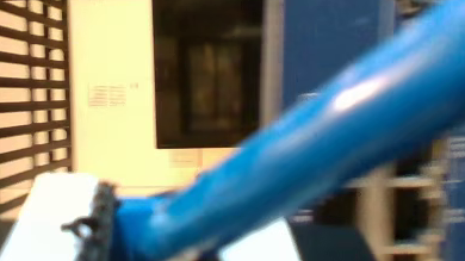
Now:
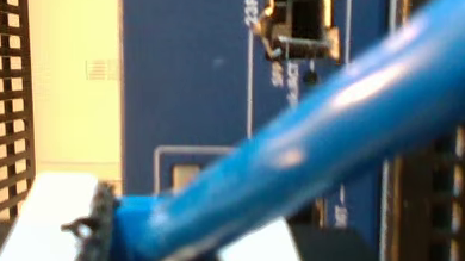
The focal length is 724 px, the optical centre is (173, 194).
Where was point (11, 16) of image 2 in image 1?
[53, 30]
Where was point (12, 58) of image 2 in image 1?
[54, 70]
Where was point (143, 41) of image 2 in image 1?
[299, 5]
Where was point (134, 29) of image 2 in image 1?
out of view
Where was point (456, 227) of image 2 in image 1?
out of view
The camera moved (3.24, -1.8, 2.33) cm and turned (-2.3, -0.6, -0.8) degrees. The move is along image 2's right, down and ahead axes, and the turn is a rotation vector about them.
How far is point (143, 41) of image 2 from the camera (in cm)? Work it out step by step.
In image 1: (299, 5)
Lens distortion: small
With the camera's turn undone = (299, 5) rotated by (2.3, 0.6, 0.8) degrees = (311, -25)
Parallax in x = 311 - 143 = 168 px
Pixels from centre = 311 - 173 = 138 px
Depth = (focal length * move right - pixels from centre * move ahead) / parallax = (724 * 3.24 - 138 * 2.33) / 168 = (2345.76 - 321.54) / 168 = 2024.22 / 168 = 12.0 cm
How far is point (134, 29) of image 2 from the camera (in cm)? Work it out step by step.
In image 1: out of view, so can't triangulate
Estimated depth ~ 12.1 cm
